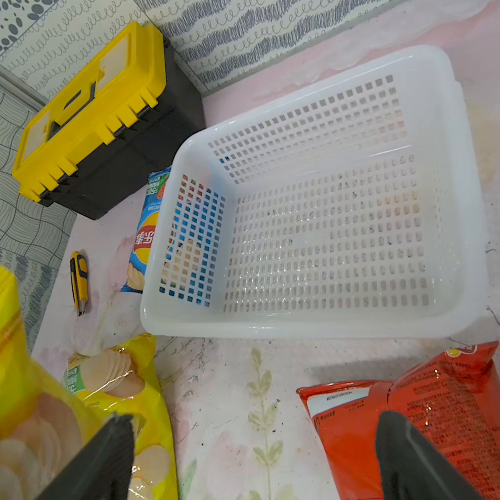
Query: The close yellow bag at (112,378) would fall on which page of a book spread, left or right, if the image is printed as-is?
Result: left
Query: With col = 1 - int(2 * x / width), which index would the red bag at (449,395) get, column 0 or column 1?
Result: column 0
